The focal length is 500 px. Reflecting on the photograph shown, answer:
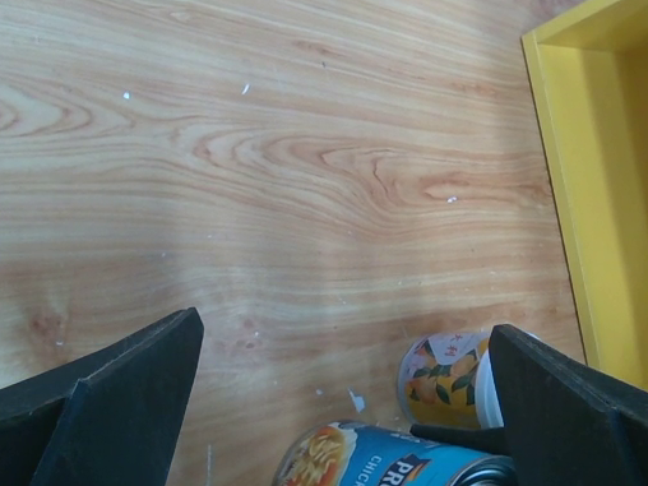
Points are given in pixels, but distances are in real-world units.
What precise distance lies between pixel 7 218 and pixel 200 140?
3.76 inches

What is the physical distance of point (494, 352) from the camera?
0.466 ft

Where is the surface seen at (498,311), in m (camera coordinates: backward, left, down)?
(-0.371, -0.132, 0.052)

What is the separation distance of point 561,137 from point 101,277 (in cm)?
38.0

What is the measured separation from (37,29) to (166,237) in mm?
107

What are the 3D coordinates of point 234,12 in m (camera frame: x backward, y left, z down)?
(-0.284, 0.050, -0.128)

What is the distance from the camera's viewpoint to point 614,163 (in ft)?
1.53

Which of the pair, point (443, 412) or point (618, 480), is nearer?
point (618, 480)

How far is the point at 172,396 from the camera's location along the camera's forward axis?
12.8 centimetres

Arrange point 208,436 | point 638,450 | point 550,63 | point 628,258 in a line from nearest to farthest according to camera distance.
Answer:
point 638,450
point 208,436
point 550,63
point 628,258

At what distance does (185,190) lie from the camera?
0.838 feet

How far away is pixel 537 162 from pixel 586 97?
0.306ft

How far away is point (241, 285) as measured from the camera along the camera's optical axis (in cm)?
26.4

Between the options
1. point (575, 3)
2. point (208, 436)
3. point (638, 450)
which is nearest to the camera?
point (638, 450)

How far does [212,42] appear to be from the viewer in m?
0.27

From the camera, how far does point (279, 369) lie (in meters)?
0.27

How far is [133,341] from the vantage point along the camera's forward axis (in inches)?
4.58

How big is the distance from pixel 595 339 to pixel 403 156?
9.61 inches

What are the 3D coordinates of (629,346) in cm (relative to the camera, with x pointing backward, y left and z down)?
(-44.4, -28.4, 9.6)

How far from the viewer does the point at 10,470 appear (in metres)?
0.07

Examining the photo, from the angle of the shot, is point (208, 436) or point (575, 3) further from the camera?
point (575, 3)

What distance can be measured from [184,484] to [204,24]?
0.23m

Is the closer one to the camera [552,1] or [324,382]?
[324,382]
